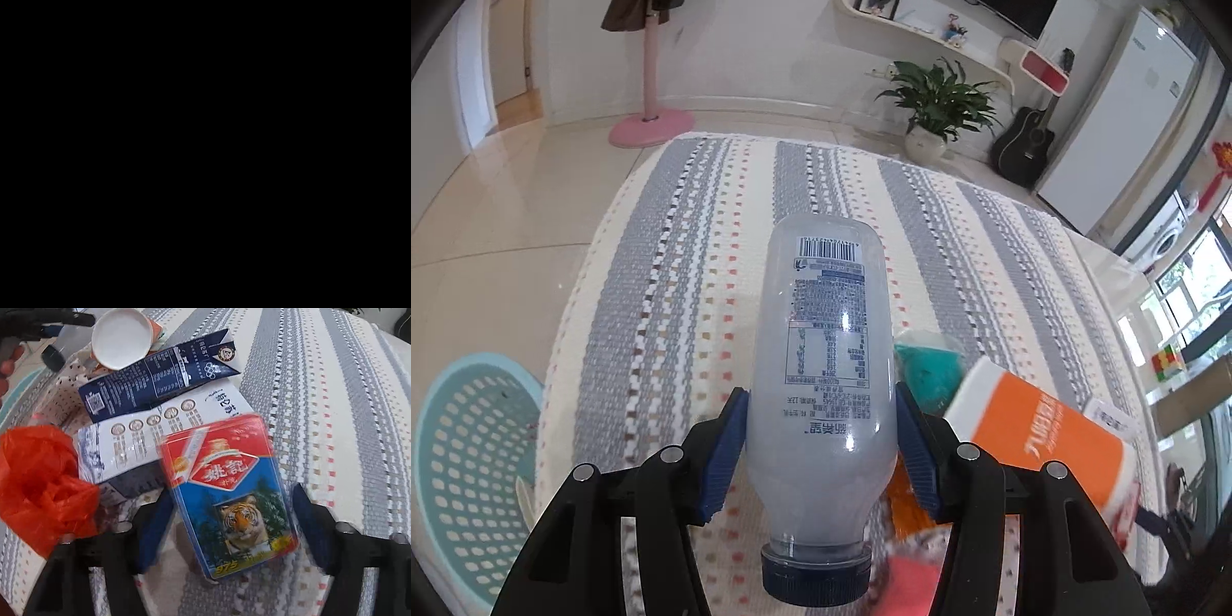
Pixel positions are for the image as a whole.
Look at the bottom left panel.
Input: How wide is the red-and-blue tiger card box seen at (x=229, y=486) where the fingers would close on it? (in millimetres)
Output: 53 mm
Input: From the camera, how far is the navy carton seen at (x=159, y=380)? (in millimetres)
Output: 152 mm
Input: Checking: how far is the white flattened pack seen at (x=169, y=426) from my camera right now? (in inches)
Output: 5.6 in
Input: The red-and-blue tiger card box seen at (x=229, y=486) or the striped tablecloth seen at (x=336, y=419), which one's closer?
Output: the red-and-blue tiger card box
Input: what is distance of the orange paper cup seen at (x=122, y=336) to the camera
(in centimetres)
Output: 13.7 cm
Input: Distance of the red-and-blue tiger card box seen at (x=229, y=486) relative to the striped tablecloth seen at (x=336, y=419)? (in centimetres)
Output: 14.0 cm
